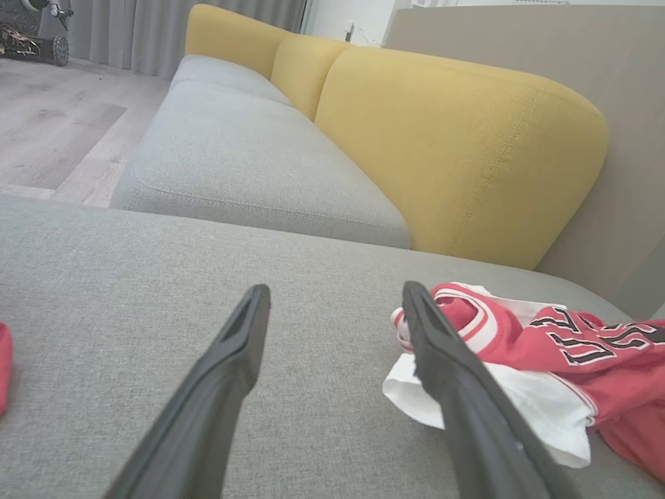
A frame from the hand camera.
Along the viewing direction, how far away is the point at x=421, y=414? 19.4 centimetres or so.
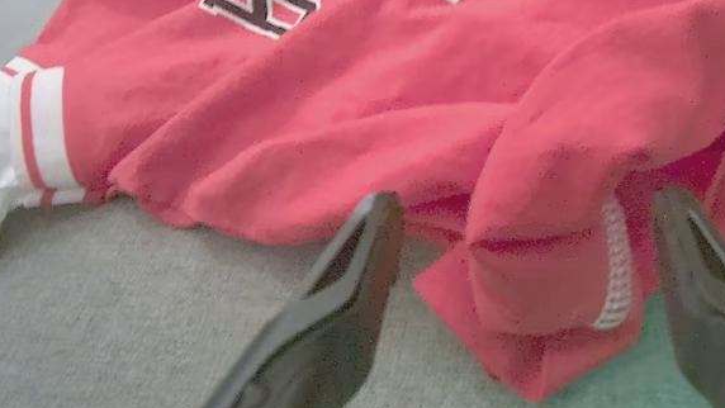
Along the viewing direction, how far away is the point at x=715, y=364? 7.2 centimetres or so.
